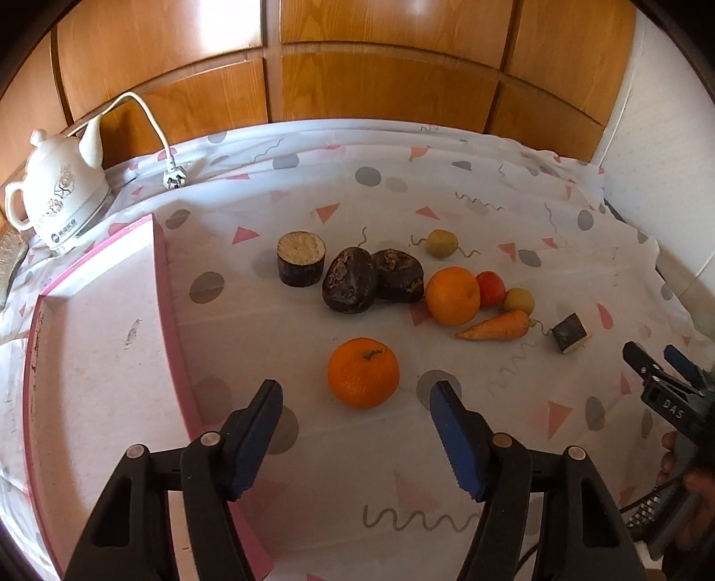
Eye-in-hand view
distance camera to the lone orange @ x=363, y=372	13.4 cm
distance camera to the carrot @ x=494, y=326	17.9 cm
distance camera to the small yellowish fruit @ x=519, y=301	18.7 cm
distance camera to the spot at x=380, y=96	33.3 cm
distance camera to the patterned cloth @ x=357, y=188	28.0 cm
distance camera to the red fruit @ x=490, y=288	19.1 cm
